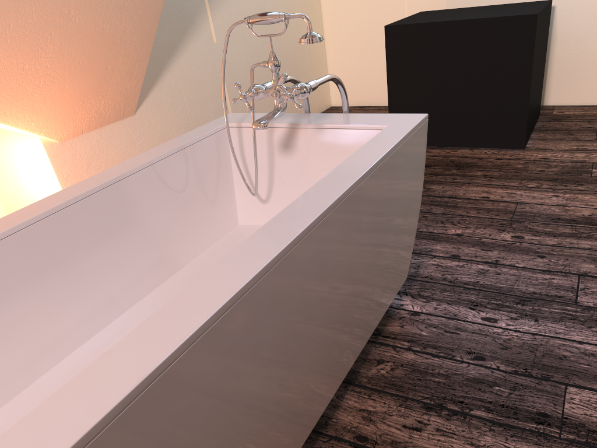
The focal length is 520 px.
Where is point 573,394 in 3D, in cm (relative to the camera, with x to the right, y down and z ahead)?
(77, 42, 144)

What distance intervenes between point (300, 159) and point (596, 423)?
1188 millimetres

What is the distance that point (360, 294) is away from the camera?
1.41m

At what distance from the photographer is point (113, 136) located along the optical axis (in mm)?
2691

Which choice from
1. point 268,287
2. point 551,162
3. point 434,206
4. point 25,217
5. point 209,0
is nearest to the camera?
point 268,287

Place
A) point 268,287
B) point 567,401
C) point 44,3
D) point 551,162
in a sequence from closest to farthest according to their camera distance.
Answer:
point 268,287 → point 567,401 → point 44,3 → point 551,162

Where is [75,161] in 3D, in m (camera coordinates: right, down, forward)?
(-1.08, -0.40, 2.50)

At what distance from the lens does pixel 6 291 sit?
1.24m

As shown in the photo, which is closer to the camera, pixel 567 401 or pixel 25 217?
pixel 25 217

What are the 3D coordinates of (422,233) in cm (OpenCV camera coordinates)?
(57, -5, 238)

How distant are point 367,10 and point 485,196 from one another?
7.96 feet

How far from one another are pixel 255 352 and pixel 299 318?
167mm

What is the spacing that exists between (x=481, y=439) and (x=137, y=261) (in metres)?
1.10

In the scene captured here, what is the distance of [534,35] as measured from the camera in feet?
9.47

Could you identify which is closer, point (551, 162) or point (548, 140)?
point (551, 162)

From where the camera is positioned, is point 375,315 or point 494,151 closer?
point 375,315

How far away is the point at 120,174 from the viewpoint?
151 cm

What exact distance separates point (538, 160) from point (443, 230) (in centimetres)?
106

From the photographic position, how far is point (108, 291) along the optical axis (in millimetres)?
1495

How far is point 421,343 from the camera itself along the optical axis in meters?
1.70

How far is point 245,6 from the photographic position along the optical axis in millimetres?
3553

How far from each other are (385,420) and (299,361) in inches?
18.4

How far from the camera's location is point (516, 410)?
1417mm
